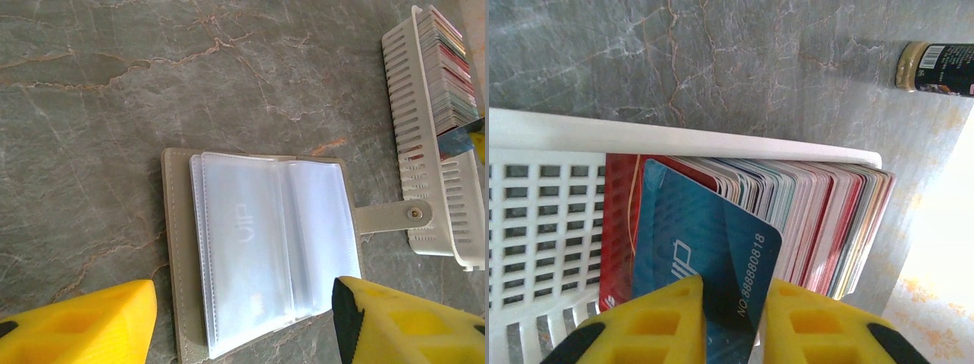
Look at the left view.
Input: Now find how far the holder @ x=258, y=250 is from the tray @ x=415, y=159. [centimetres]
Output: 21.5 centimetres.
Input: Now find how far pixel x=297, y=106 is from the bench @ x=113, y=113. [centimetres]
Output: 13.6 centimetres.
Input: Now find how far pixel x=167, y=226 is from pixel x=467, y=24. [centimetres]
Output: 86.7 centimetres.
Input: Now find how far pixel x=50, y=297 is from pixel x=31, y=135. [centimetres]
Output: 6.4 centimetres.
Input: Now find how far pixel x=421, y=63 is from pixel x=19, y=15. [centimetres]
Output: 32.4 centimetres.
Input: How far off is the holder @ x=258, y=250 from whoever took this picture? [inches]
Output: 6.3 inches.
